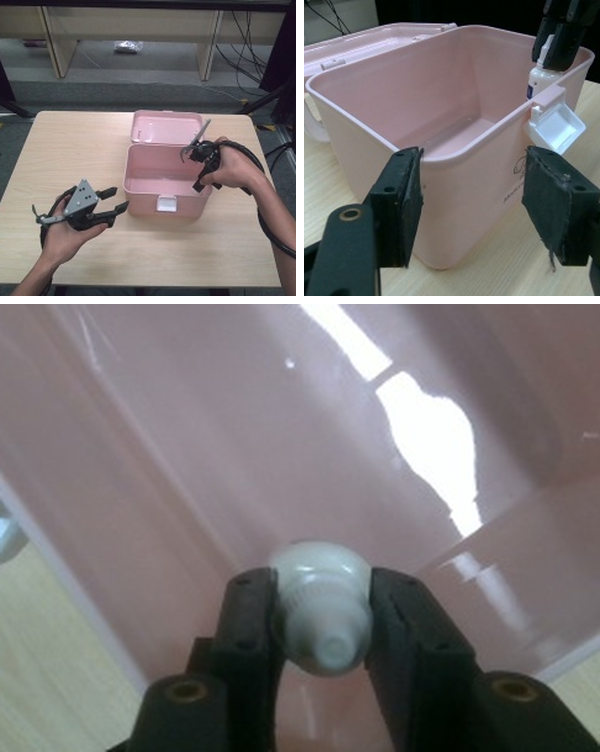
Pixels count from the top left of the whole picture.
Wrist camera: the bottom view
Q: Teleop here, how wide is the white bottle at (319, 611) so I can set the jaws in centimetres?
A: Around 1.7 centimeters.
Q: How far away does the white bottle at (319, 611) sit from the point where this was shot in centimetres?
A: Around 9.3 centimeters.
